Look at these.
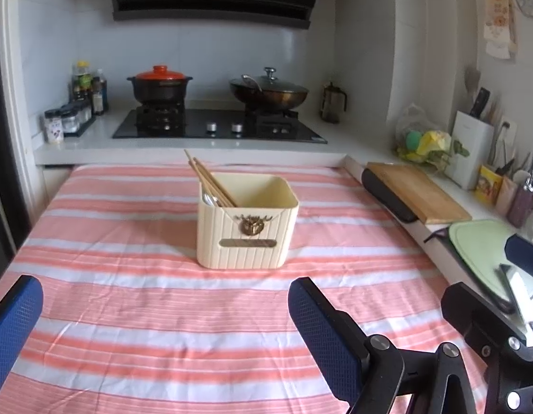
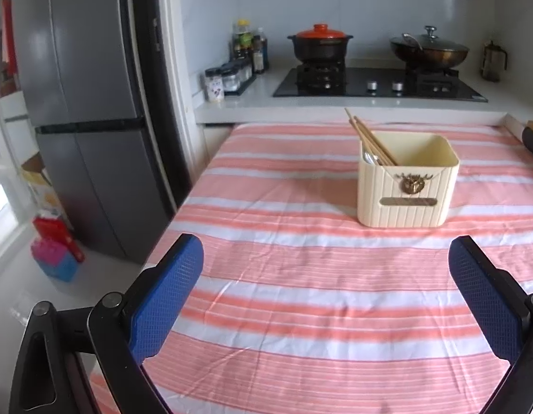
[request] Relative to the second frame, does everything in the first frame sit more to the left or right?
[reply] left
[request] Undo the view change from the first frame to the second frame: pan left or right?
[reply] right
